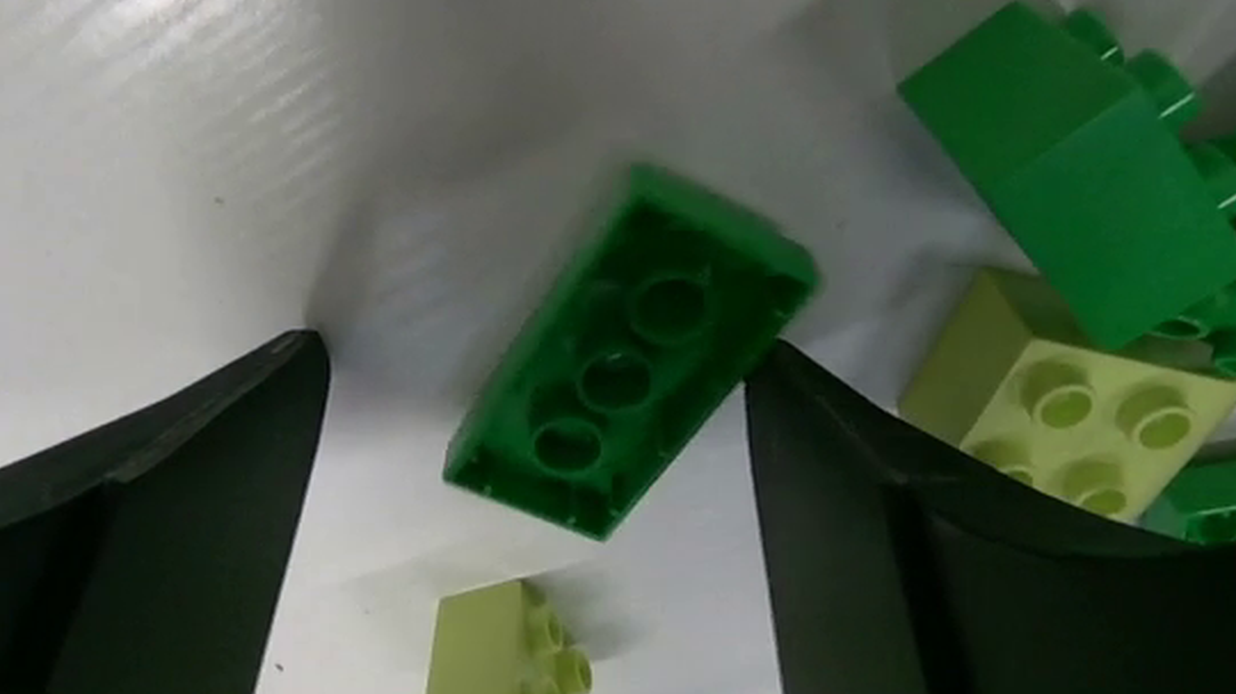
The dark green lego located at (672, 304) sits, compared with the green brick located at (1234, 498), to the left in the photo.
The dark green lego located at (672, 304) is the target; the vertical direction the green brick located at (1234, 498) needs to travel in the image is up.
